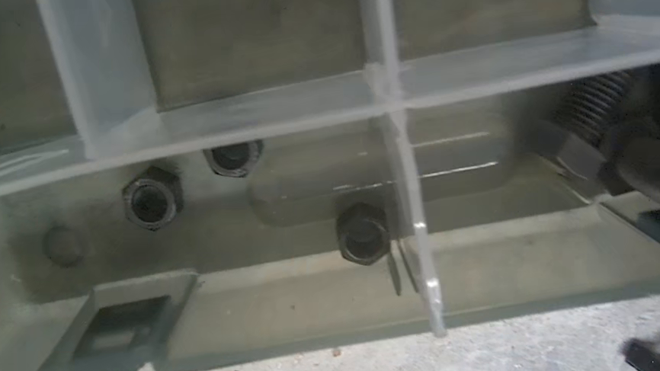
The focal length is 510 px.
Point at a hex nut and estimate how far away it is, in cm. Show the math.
Position in the image: (152, 196)
Opposite edges: (128, 218), (179, 179)
Apparent size = √((179 − 128)² + (218 − 179)²) = 64 px
Physical size ≈ 2.2 cm
Distance = focal length × physical size / apparent size = 510 × 2.2 / 64 = 17.5 cm
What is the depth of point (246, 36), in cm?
16.8
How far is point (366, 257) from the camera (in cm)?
18.0
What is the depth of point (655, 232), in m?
0.156
